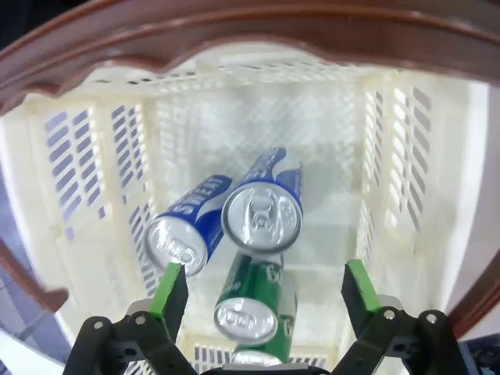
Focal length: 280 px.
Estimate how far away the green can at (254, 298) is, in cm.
22.3
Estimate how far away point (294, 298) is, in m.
0.309
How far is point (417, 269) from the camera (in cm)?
13.5
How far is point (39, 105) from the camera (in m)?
0.145
